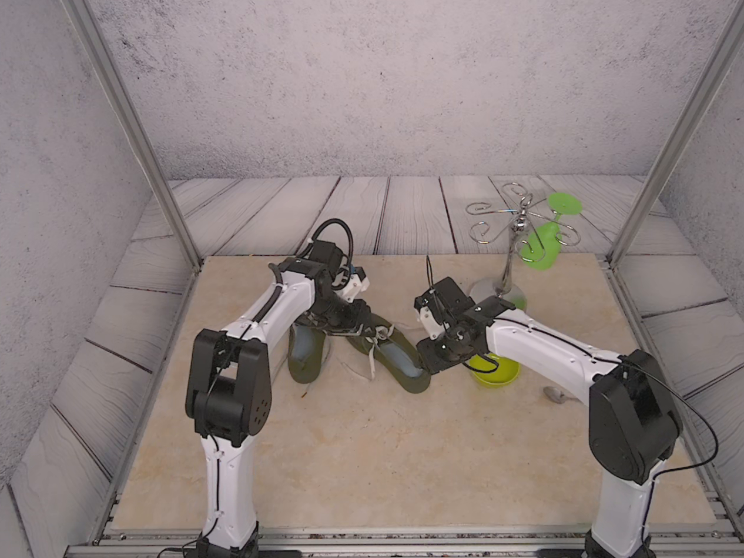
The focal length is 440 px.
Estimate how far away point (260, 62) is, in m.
0.880
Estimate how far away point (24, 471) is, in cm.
67.8
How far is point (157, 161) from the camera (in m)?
1.033
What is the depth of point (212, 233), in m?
1.209
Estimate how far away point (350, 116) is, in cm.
97.1
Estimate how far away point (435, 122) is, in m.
0.980
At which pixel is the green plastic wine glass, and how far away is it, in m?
(545, 252), 1.020 m
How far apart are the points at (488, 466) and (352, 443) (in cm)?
27.3
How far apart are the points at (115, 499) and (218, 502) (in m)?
0.389
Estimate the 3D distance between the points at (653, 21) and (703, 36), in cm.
10.8
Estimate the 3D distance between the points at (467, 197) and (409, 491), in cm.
70.3
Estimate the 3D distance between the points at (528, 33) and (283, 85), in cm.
49.0
